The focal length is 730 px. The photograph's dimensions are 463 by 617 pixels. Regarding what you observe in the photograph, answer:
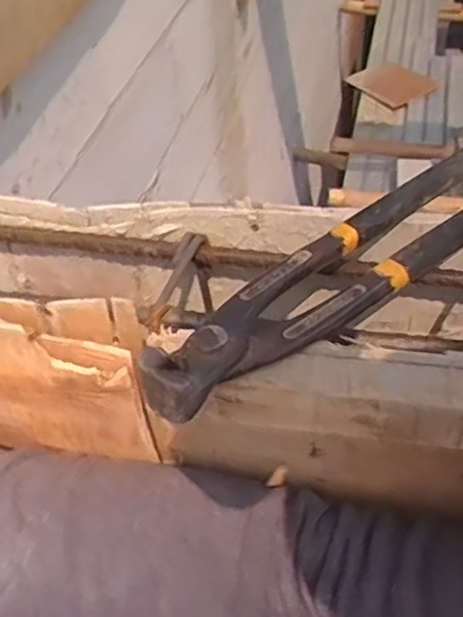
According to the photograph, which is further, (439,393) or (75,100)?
(75,100)

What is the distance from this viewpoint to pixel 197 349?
0.26 metres

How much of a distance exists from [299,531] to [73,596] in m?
0.10

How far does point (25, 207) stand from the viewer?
0.38m

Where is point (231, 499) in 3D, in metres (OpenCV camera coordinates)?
(0.000, 0.085, 0.324)

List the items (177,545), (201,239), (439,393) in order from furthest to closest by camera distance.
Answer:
(201,239) > (177,545) > (439,393)

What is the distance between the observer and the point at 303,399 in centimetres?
27.6

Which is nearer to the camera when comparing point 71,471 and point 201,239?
point 71,471

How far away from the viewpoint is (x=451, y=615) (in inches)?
10.81

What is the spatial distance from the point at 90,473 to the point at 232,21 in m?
1.68

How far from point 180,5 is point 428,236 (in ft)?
3.98

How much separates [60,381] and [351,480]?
14.4cm

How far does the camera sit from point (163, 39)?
52.56 inches

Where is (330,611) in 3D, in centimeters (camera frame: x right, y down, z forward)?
(4.1, 12.6, 29.9)

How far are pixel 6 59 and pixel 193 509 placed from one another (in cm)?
66.7

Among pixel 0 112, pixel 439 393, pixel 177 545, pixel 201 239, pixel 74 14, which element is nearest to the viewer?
pixel 439 393

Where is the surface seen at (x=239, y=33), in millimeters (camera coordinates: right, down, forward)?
(22, -713, 1909)

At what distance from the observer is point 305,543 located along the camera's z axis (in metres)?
0.32

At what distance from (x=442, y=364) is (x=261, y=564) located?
116 millimetres

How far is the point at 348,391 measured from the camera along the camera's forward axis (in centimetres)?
27.0

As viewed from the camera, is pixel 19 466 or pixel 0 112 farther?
pixel 0 112

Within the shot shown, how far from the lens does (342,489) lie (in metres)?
0.35

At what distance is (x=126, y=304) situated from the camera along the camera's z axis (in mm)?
311
